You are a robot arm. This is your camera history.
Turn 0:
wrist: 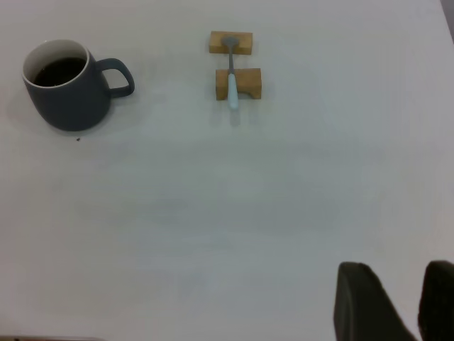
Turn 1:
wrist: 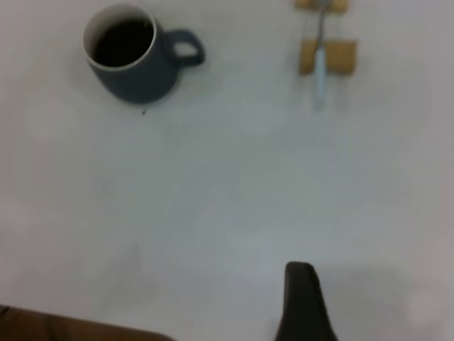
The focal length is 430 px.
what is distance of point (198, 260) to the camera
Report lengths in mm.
481

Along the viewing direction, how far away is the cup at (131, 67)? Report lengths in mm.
450

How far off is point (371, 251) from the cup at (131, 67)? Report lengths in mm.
318

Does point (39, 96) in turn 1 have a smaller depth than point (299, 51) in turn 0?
yes

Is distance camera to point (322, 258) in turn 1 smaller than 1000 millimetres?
yes

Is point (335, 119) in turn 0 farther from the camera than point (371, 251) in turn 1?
yes

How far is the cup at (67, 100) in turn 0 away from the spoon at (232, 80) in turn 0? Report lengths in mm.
209

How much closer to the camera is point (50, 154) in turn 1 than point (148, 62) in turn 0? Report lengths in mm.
106

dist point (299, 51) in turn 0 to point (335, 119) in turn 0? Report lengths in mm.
129

